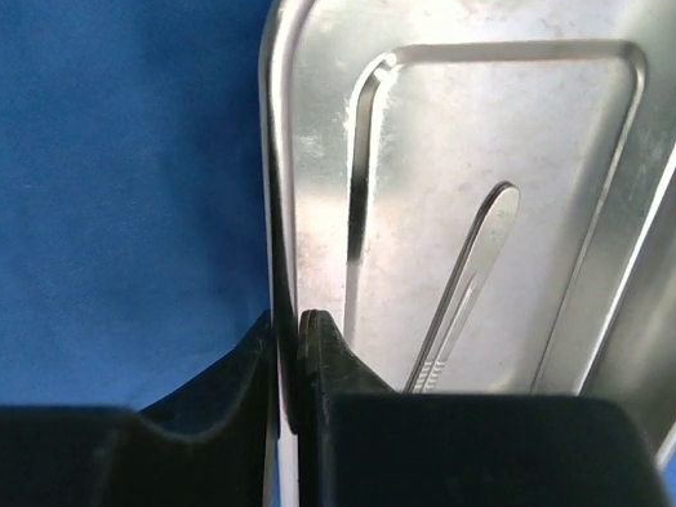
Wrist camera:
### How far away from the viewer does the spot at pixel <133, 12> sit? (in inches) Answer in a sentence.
Seen from the camera, the spot at pixel <133, 12> lies at a depth of 4 inches.

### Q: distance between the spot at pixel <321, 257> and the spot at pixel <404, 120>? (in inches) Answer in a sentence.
A straight line from the spot at pixel <321, 257> to the spot at pixel <404, 120> would be 2 inches long.

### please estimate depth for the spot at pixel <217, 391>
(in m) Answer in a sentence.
The spot at pixel <217, 391> sits 0.08 meters from the camera.

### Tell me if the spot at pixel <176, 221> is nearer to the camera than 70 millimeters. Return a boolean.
False

